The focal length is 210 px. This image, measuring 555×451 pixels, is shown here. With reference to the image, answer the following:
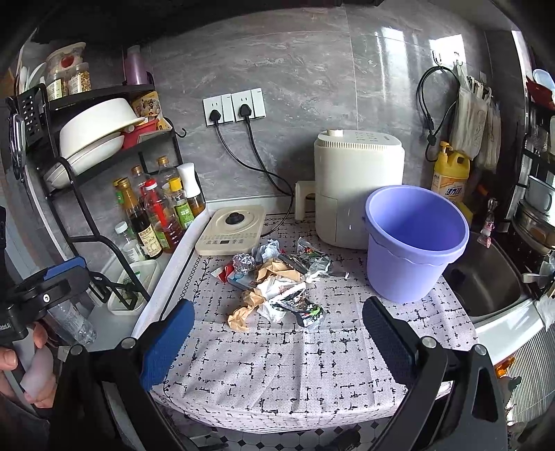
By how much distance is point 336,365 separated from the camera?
284 mm

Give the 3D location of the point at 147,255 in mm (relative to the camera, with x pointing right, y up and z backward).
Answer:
(-386, -53, -548)

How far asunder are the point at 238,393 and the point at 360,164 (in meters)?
0.452

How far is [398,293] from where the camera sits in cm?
33.2

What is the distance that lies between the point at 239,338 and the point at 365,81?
696 mm

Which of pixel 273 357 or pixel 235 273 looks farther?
pixel 235 273

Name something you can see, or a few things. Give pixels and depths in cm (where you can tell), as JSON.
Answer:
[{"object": "purple bucket", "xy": [415, 243]}, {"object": "cream appliance", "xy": [359, 194], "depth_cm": 40.4}, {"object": "worktop", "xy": [278, 375], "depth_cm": 28.4}, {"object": "induction hob", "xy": [231, 234], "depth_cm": 56.5}, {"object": "foil ball", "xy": [244, 263], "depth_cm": 42.7}, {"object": "sink", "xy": [486, 288]}]

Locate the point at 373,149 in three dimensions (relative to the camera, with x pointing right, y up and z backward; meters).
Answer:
(0.181, 0.166, -0.347)

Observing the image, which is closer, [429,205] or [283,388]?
[283,388]

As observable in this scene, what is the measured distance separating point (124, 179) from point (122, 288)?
0.272 metres

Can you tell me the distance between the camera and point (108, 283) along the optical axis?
0.310 m

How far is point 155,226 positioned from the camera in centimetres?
52.7

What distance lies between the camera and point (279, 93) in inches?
19.23

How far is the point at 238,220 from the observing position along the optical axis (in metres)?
0.614

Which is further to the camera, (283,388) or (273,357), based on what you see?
(273,357)

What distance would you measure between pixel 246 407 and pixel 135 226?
20.23 inches

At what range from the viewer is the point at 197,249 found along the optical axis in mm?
528

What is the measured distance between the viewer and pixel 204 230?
0.599m
